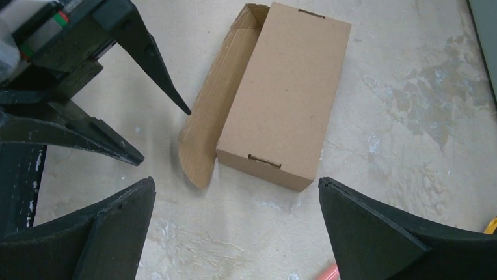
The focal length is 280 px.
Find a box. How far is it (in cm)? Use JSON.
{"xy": [263, 104], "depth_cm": 26.8}
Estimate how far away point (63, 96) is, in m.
0.218
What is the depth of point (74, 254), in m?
0.076
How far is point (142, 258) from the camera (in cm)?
26.5
